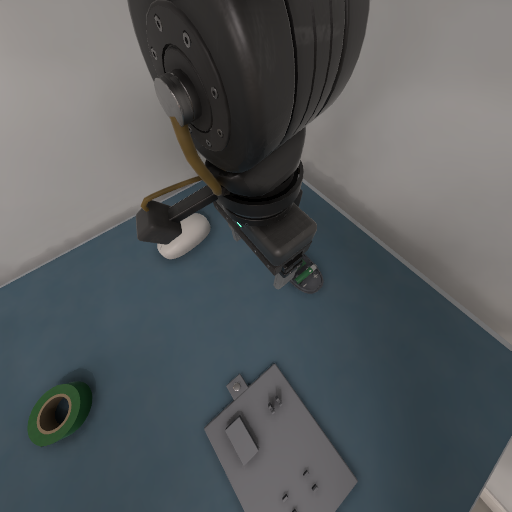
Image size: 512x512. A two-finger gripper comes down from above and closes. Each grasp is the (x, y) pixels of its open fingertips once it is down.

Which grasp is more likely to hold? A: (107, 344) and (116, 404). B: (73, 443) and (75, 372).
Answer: B

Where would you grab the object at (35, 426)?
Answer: [[60, 450], [68, 374]]

